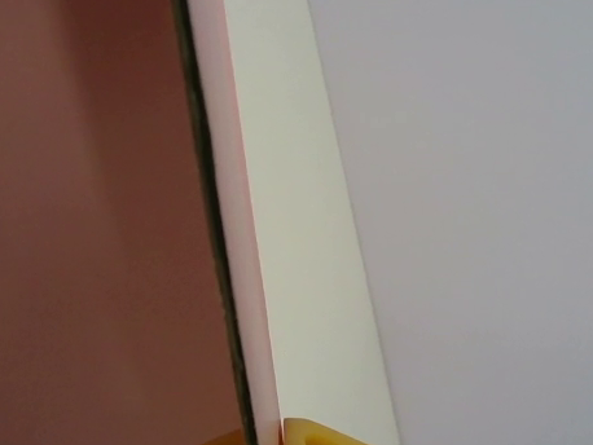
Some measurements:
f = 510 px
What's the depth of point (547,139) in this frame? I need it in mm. 428mm
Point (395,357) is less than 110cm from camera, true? Yes
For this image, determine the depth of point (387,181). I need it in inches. 19.6in
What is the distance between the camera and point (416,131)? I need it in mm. 470mm
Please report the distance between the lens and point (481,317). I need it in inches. 19.9in
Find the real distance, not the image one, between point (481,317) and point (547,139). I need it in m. 0.181m
